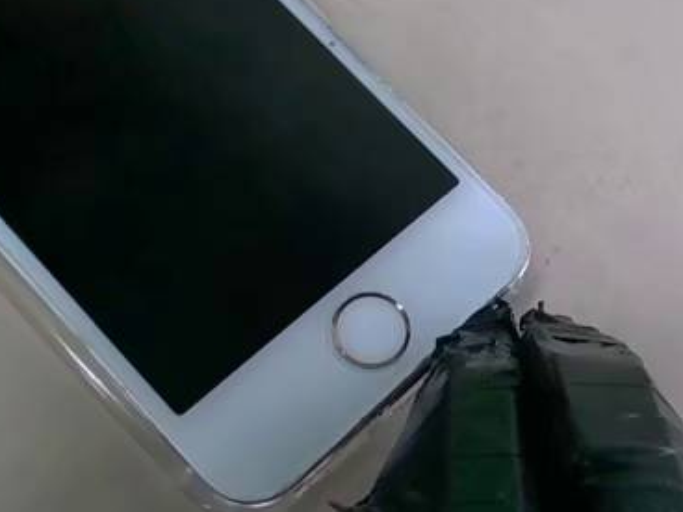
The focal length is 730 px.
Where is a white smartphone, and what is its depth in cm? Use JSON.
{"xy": [247, 242], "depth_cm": 9.8}
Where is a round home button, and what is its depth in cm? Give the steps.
Location: (370, 325)
Edge pixels: (333, 331), (409, 331)
Size in pixels = 409 - 333 = 76 px
Real size ≈ 1.0 cm
Depth = focal length * real size / size in pixels = 730 * 1.0 / 76 = 9.6 cm
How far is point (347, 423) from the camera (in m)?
0.093
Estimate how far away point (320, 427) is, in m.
0.092
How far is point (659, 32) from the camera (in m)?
0.136
